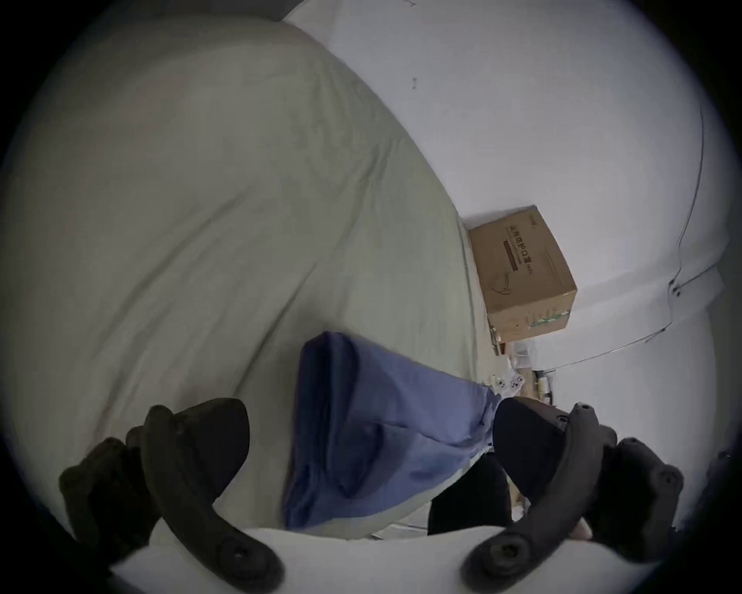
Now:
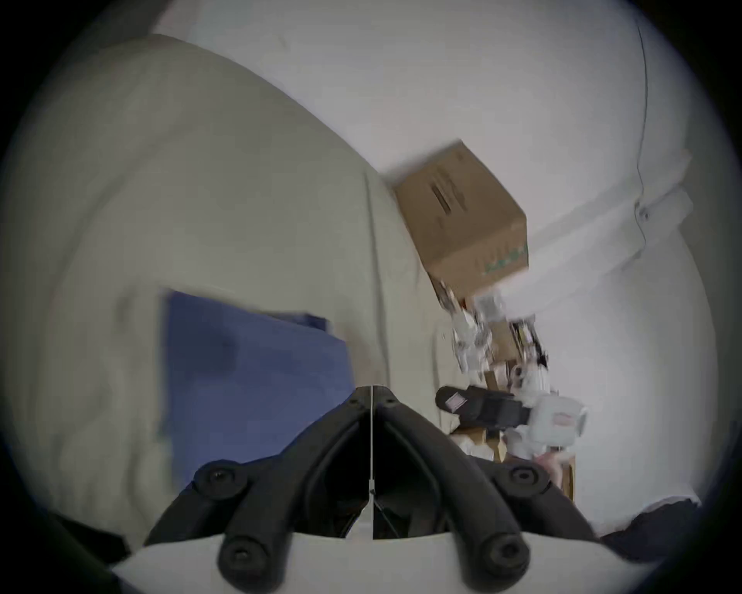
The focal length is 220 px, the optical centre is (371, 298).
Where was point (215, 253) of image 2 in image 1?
[417, 303]
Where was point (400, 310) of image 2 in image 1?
[477, 349]
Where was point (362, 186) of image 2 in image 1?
[456, 237]
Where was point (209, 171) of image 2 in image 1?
[400, 230]
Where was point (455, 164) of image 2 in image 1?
[527, 228]
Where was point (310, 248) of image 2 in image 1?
[446, 300]
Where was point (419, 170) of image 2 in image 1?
[495, 225]
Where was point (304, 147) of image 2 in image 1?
[429, 202]
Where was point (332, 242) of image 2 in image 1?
[452, 295]
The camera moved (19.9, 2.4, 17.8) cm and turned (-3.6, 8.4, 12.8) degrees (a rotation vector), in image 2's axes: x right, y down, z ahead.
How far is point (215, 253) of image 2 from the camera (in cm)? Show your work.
In image 1: (417, 303)
Lens distortion: too large to triangulate
Depth ≈ 20.7 cm
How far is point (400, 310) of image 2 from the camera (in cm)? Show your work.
In image 1: (477, 349)
Lens distortion: too large to triangulate
Depth ≈ 52.5 cm
